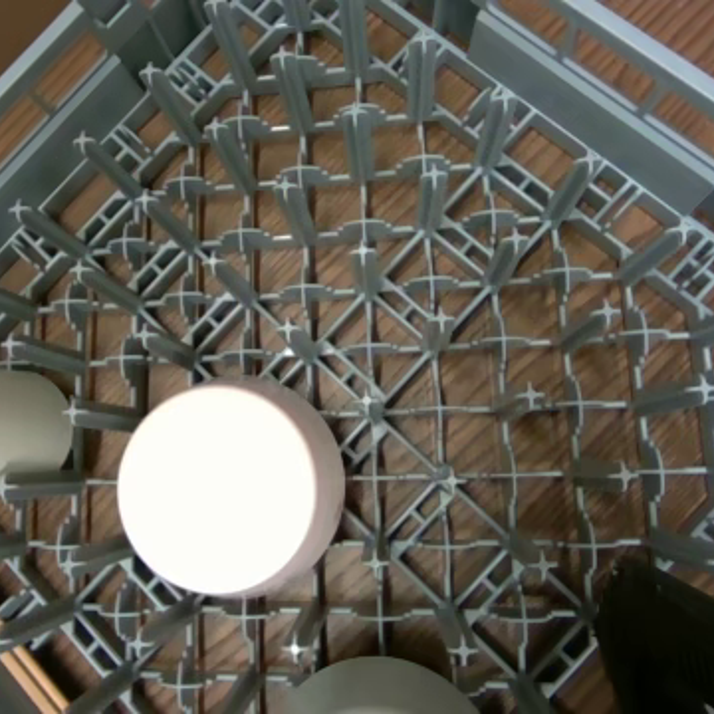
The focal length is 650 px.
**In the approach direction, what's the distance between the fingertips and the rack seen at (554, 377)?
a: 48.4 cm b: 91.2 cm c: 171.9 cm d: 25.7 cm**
d

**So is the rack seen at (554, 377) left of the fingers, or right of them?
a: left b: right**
b

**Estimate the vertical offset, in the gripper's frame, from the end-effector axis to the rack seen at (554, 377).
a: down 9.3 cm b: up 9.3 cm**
a

